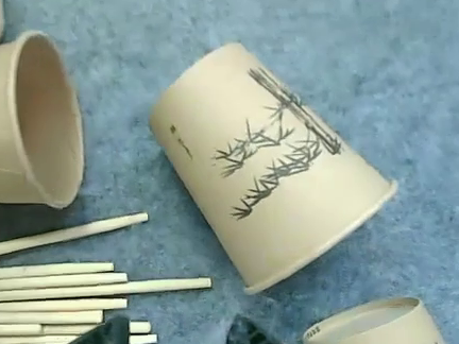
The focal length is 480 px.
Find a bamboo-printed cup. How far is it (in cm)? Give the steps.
Location: (276, 166)
Edges: (191, 67), (329, 248)
Size in pixels = √((329 − 191)² + (248 − 67)²) = 228 px
Physical size ≈ 8.7 cm
Depth = focal length × physical size / size in pixels = 480 × 8.7 / 228 = 18.3 cm
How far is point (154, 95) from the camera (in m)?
0.24
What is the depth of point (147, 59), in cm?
24.0
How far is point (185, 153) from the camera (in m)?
0.19
